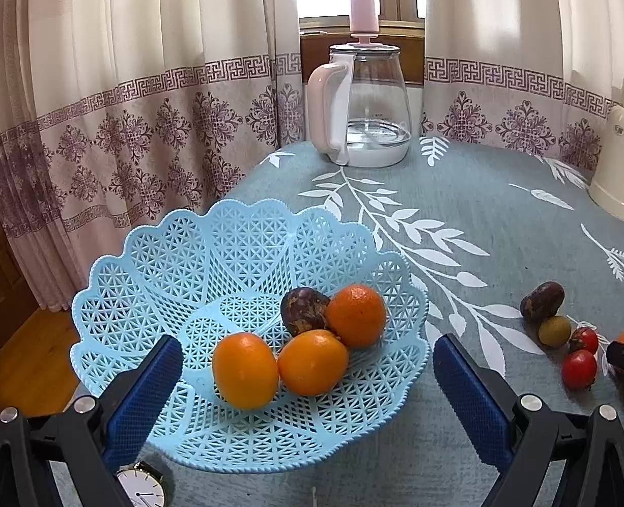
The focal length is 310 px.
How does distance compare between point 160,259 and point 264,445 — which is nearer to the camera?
point 264,445

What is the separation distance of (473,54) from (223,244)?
2.030ft

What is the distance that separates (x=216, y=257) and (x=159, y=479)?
0.591ft

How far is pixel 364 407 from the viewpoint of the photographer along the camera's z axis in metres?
0.143

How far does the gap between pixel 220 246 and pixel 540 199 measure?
43.4cm

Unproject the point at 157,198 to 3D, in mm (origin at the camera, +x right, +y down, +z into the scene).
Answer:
(-416, -149, 764)

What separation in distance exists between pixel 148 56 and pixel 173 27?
0.321ft

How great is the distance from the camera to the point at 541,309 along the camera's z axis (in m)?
0.194

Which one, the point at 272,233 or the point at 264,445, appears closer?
the point at 264,445

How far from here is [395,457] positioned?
14.3 centimetres

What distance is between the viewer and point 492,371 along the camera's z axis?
0.267ft

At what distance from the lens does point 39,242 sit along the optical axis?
3.173ft

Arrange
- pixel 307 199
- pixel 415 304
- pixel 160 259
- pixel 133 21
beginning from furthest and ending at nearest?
pixel 133 21
pixel 307 199
pixel 160 259
pixel 415 304

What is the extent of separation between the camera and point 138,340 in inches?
7.14

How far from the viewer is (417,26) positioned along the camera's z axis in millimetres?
579

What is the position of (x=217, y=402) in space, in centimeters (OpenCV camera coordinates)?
(-5.7, 9.1, 16.9)

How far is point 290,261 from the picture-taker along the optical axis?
0.263m
